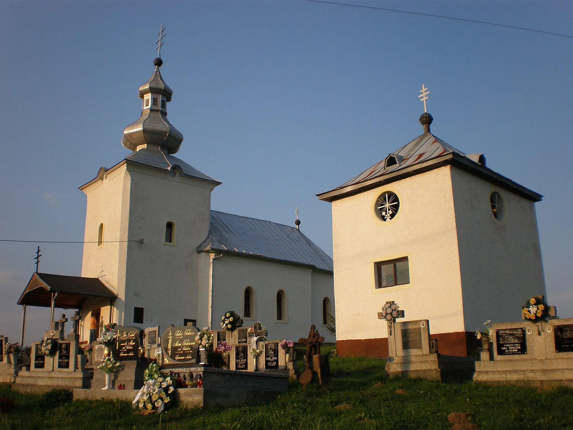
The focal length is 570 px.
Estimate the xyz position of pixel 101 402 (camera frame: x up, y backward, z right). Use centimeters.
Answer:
(-427, -1297, -422)

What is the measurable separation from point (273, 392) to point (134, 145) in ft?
63.1

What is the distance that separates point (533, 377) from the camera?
11.6 m

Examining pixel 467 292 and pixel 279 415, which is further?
pixel 467 292

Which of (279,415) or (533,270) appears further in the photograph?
(533,270)

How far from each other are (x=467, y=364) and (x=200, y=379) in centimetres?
669

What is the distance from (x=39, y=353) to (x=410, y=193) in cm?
1285

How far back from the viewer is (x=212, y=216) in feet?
101

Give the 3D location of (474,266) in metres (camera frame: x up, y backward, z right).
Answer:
(-1.64, -18.14, 6.00)

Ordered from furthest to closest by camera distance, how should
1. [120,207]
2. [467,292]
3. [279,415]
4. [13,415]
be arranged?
[120,207] > [467,292] > [13,415] > [279,415]

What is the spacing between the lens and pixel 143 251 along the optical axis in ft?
82.6

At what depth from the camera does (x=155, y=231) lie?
25938mm

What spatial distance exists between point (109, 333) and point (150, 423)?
16.1 ft

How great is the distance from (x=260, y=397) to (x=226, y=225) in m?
18.3

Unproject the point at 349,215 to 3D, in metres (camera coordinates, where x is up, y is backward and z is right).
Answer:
(-0.03, -21.45, 2.36)

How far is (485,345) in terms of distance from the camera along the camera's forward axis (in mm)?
12938

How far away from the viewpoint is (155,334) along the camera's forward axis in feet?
52.4

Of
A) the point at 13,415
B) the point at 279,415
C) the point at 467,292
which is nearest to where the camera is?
the point at 279,415

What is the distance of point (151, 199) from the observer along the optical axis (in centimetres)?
2616

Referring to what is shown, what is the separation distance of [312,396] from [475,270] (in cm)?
818

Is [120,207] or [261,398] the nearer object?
[261,398]

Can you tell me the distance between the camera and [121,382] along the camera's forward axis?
47.1 ft

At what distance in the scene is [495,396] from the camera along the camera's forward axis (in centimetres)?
1070
